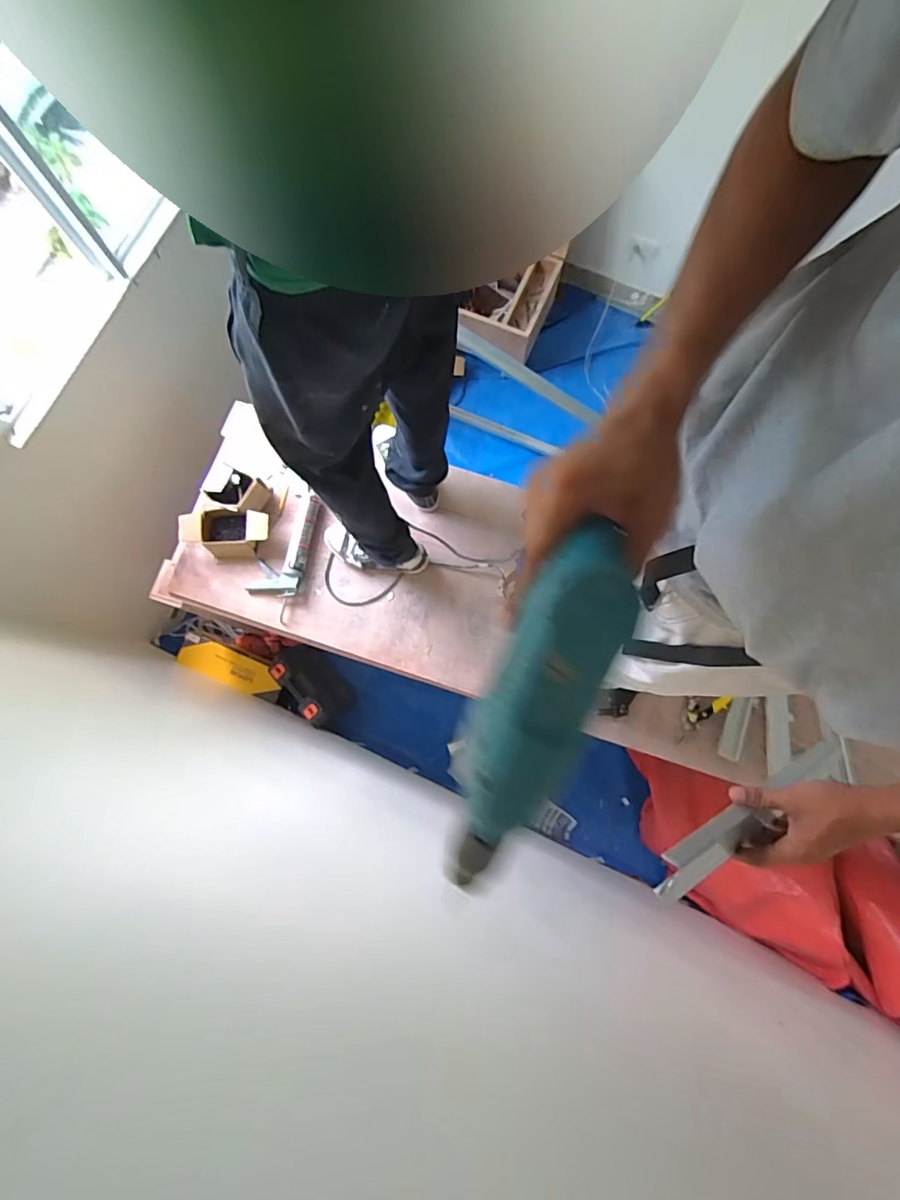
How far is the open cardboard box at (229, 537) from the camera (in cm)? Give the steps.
Opposite edges: (178, 533), (269, 533)
True size ≈ 25.2 cm
Apparent size = 269 - 178 = 91 px
Focal length ≈ 520 px
Distance = focal length · true size / apparent size = 520 · 25.2 / 91 = 144.0 cm
